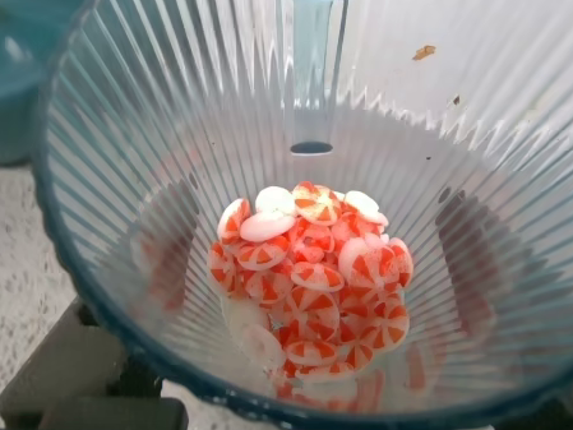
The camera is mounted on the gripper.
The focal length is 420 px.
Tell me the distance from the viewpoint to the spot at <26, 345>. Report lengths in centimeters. ~20.0 centimeters
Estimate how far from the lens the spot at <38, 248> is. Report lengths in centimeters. ~22.8 centimeters
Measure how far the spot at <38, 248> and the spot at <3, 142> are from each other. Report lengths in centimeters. ~6.0 centimeters
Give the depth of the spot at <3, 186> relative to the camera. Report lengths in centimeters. ~24.4 centimeters
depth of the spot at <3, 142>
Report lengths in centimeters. ~22.2 centimeters
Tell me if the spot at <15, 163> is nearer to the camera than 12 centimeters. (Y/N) N
